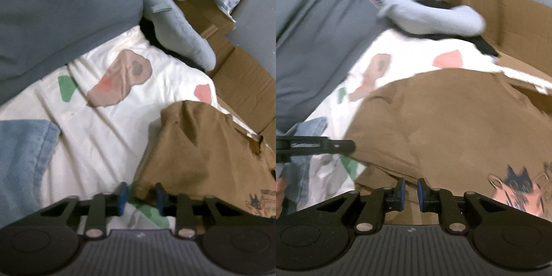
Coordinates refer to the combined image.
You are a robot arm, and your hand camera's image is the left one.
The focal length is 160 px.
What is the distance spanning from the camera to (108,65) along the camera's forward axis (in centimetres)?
24.7

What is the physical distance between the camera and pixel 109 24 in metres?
0.223

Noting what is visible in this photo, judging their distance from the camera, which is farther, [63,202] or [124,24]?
[124,24]

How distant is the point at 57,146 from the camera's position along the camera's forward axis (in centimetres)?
16.2

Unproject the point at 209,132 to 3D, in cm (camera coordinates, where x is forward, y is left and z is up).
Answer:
(26.5, -13.0, 1.2)

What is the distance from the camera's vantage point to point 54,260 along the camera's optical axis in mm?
36

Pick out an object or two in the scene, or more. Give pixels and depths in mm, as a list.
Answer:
- blue denim garment (10, 161): 117 mm
- grey cushion (35, 38): 145 mm
- white patterned sheet (104, 131): 192 mm
- brown T-shirt (209, 157): 231 mm
- pale blue pillow (180, 40): 294 mm

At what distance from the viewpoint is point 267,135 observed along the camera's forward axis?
47.4 centimetres

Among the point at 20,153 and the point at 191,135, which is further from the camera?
the point at 191,135

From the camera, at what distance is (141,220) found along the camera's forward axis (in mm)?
138

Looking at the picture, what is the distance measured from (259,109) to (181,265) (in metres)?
0.632

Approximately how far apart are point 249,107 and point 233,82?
115mm

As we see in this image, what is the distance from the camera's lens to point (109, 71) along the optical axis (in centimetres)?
24.9

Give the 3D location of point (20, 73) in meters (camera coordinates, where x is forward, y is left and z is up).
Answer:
(0.160, 0.162, 0.093)

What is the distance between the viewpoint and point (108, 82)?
25.0 cm

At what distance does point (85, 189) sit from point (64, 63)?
0.209 m

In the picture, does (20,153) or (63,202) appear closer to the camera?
(63,202)

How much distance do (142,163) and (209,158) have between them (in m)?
0.118
